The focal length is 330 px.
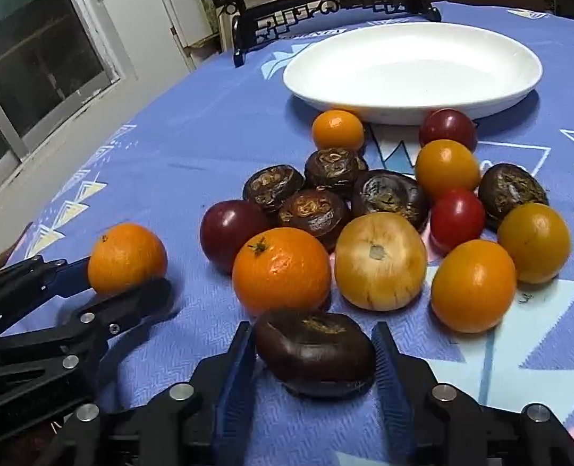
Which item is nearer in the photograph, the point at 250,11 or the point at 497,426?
the point at 497,426

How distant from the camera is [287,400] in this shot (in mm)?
119

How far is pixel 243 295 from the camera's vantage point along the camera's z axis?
0.143 meters

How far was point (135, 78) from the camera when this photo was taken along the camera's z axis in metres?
1.240

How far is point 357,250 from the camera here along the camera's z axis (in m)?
0.134

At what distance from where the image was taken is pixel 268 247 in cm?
13.9

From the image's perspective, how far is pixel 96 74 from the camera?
3.809 ft

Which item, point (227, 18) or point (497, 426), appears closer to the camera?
point (497, 426)

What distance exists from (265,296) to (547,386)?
0.407 feet

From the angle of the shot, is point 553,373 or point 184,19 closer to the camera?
point 553,373

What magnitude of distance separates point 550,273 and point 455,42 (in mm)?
336

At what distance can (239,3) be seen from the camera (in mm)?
512

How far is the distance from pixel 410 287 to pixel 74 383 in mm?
134

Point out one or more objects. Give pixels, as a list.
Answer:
- dark brown water chestnut (315,351)

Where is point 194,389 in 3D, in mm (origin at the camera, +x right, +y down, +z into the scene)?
(-25, 41, 78)

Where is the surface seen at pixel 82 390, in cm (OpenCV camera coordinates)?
(-7.7, 5.6, 9.2)

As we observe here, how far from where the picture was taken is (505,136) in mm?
200

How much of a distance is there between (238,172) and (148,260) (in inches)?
5.07
